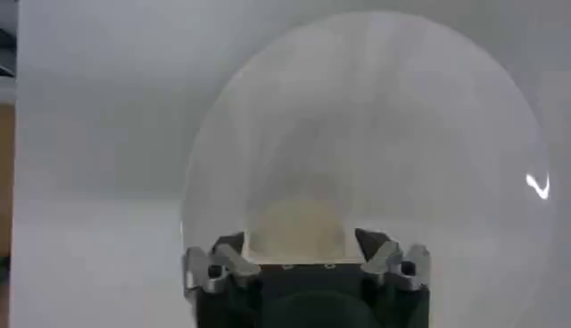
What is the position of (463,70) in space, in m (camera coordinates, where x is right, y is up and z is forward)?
(0.148, 0.082, 0.241)

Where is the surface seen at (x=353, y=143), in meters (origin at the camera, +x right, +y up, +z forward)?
(0.054, 0.021, 0.238)

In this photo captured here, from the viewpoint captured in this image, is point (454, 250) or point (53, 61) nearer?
point (53, 61)

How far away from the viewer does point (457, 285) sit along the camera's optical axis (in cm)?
25.9

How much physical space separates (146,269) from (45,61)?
0.168 metres

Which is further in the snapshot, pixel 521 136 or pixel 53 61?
pixel 521 136

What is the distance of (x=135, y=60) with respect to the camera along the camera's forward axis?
0.698 feet

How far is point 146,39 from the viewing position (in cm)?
21.4

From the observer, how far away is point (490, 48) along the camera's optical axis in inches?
9.80

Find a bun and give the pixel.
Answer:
(294,227)

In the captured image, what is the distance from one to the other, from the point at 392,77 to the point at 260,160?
4.97 inches

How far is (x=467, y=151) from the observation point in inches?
9.91

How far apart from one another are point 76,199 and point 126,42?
0.121 m

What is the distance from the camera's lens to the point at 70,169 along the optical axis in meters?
0.211

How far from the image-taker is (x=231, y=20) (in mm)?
221

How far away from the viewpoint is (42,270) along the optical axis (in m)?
0.212

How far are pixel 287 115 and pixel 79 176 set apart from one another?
16.2 centimetres
